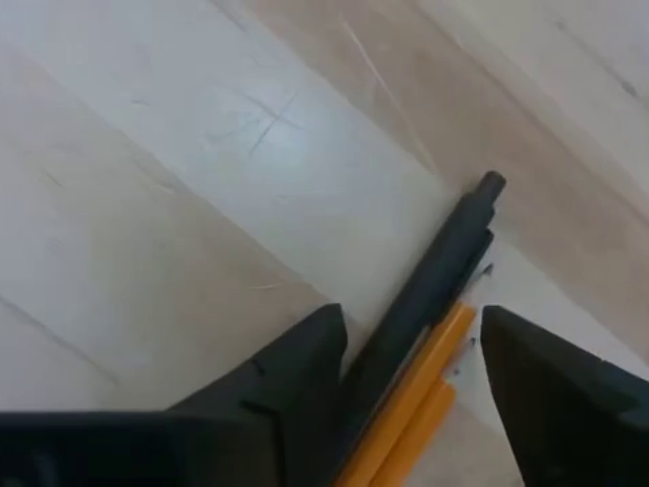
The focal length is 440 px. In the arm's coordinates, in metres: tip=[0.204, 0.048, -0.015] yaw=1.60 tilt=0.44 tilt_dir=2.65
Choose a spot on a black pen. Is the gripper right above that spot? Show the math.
Black pen: at (440, 277)
Spot straight below the gripper: (410, 320)
Error right in the image ≈ 0.007 m
Error up in the image ≈ 0.011 m
Image right, in the arm's axes = (cos(yaw), sin(yaw)) = (cos(1.60), sin(1.60)) = (-0.029, 1.000)
Image up, in the arm's axes = (-sin(yaw), cos(yaw)) = (-1.000, -0.029)
Move = error right * image right + error up * image up = 0.007 * (-0.029, 1.000) + 0.011 * (-1.000, -0.029) = (-0.011, 0.007) m
Goal = tip + move = (0.204, 0.048) + (-0.011, 0.007) = (0.193, 0.055) m
Length of the move = sqrt((-0.011)^2 + 0.007^2) = 0.013 m
Lined up (within 0.02 m)? 0.013 < 0.02, so yes
